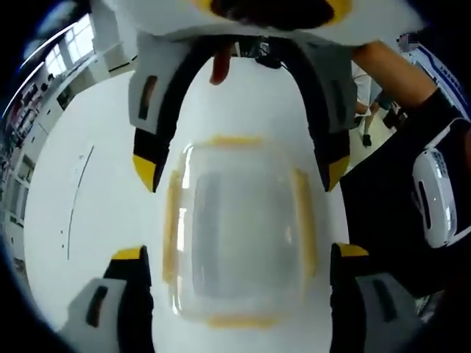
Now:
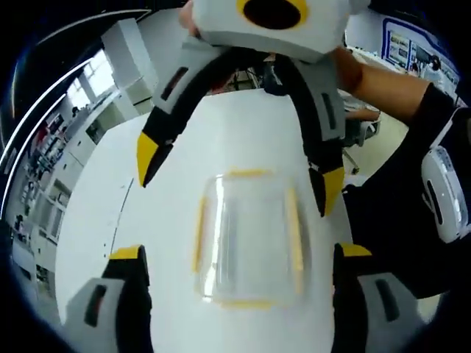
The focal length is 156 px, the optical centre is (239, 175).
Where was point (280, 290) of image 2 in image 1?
[279, 292]
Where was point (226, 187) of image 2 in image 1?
[208, 158]
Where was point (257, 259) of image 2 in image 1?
[250, 256]
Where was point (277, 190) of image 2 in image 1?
[272, 167]
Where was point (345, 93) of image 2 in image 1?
hidden
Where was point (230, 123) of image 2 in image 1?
[215, 84]
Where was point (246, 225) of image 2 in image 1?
[234, 210]
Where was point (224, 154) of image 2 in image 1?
[206, 117]
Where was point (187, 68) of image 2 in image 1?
moved
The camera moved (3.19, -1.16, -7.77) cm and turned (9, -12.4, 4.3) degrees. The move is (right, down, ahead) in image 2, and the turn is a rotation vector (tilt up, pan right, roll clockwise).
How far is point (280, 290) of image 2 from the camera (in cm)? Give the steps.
Match in image 1: (279, 292)
Lens distortion: too large to triangulate
Estimated depth ≈ 20.3 cm
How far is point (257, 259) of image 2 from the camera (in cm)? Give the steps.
Match in image 1: (250, 256)
Lens distortion: too large to triangulate
Estimated depth ≈ 24.3 cm
